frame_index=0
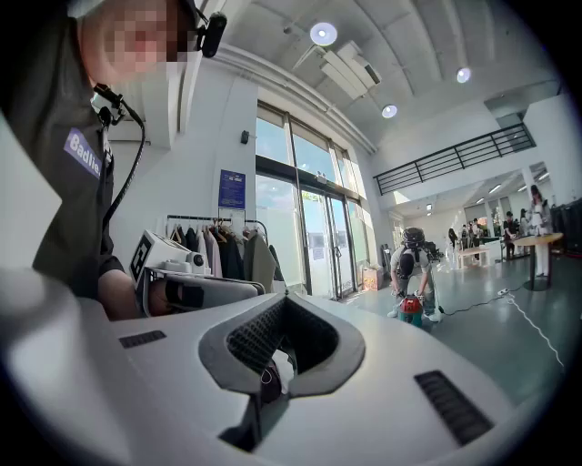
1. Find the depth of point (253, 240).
Approximately 1.12 meters.
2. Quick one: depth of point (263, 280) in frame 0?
Approximately 1.03 meters.
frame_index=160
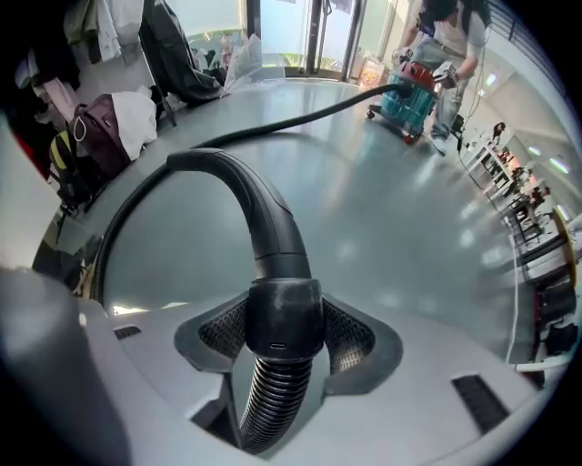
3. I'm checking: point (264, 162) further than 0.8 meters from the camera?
No.
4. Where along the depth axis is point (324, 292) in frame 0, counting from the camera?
Approximately 2.53 meters.
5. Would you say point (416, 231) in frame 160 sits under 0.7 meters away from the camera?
Yes.
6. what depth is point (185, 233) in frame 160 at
Approximately 0.29 meters.
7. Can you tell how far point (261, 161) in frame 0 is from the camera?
Approximately 2.08 meters.
